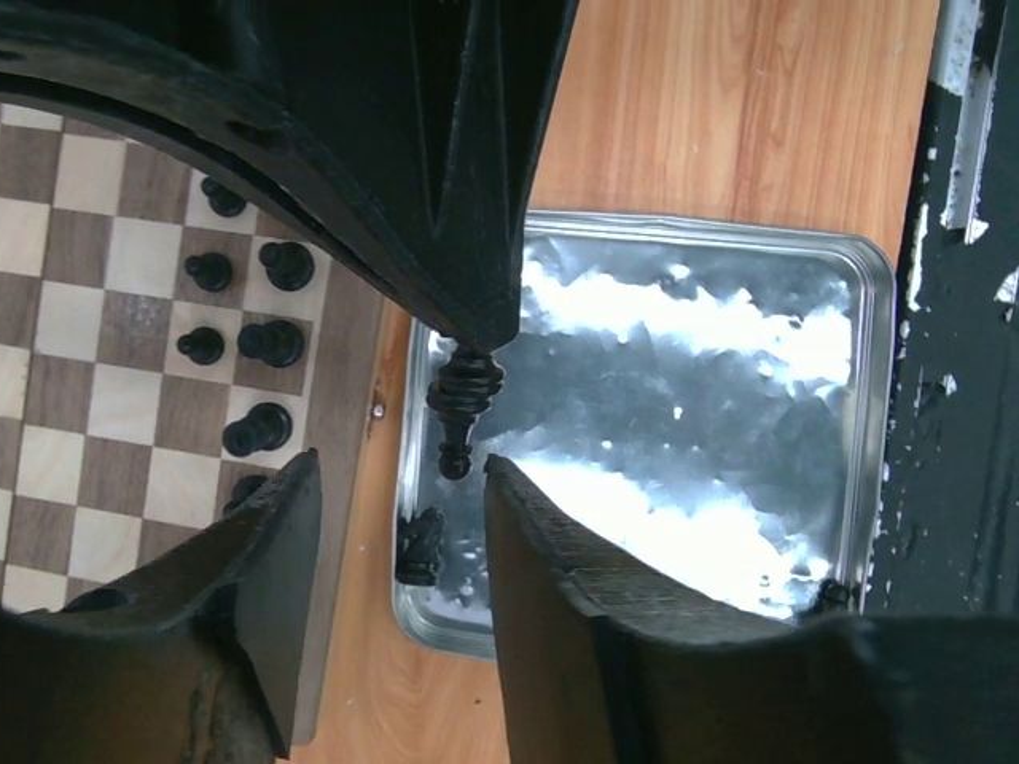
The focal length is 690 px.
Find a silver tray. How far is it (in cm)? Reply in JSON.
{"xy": [685, 414], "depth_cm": 28.2}
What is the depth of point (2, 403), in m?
0.292
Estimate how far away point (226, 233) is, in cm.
27.9
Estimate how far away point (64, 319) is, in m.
0.287
